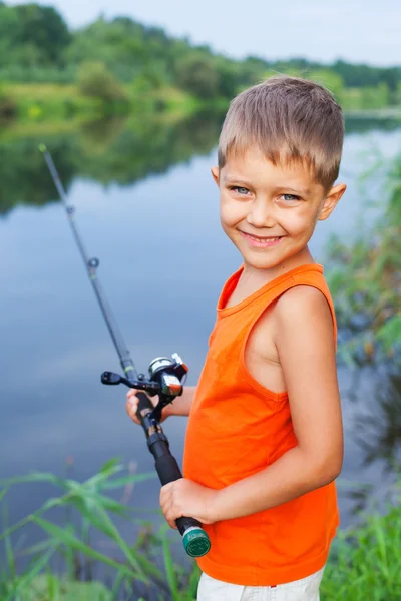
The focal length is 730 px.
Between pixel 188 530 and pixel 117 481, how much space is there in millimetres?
1261

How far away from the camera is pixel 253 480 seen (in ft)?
3.60

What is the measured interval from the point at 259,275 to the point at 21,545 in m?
2.37

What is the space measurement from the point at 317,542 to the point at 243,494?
0.23 metres

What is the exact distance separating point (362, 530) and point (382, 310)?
222 cm

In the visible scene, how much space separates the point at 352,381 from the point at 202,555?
371cm

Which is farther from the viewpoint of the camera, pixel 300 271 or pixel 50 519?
pixel 50 519

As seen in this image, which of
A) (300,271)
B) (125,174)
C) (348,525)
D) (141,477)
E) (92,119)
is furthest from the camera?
(92,119)

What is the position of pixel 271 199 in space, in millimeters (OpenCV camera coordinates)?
(104, -148, 1074)

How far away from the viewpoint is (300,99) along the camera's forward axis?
109cm

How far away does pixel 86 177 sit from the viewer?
14.3 meters

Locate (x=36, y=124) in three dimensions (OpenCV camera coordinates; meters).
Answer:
(-5.67, -6.09, 25.27)

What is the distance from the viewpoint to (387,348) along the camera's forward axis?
450 cm

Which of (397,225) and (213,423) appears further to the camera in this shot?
(397,225)

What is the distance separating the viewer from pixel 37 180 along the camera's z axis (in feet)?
44.7

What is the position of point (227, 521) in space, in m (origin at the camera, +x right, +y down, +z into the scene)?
(0.04, 0.36, 1.20)

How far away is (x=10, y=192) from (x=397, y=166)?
9.19 metres

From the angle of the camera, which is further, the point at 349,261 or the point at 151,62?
the point at 151,62

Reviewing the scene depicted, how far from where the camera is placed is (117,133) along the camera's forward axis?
80.1ft

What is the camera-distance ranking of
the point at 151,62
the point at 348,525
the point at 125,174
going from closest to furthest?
the point at 348,525, the point at 125,174, the point at 151,62

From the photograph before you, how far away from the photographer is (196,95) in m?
35.8

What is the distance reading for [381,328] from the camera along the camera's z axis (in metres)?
4.54

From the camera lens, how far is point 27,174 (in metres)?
14.3
